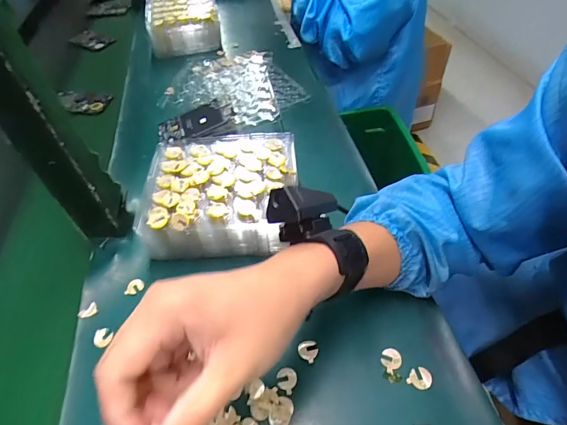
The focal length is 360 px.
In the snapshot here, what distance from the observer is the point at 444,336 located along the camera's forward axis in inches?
13.30

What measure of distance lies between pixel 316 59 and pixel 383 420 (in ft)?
2.212

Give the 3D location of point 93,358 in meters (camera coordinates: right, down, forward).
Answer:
(-0.184, 0.141, 0.342)

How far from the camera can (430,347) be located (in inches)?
13.08

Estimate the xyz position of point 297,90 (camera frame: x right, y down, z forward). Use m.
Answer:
(0.023, -0.210, 0.622)

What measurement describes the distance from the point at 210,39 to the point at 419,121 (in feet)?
3.863

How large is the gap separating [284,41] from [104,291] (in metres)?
0.625

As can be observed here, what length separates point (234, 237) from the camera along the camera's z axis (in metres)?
0.378

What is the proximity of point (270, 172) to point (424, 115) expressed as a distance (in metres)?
1.436

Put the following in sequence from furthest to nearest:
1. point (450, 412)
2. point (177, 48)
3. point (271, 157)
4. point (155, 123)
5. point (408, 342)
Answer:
point (177, 48) > point (155, 123) > point (271, 157) > point (408, 342) > point (450, 412)

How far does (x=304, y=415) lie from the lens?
0.995 ft

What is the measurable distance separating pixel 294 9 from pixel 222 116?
0.308 m

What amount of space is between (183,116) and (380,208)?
38.3cm

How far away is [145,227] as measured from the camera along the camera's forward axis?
0.364 metres

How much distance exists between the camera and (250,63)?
63.8 centimetres

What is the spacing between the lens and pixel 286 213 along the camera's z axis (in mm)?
282

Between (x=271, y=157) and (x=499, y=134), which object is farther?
(x=271, y=157)

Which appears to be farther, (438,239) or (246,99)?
(246,99)

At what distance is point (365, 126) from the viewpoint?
0.838 meters

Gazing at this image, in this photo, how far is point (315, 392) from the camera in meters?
0.316

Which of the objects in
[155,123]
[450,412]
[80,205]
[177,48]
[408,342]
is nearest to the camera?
[450,412]

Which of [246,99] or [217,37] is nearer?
[246,99]

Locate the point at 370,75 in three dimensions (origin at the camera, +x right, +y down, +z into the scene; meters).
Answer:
(0.194, -0.309, 0.819)
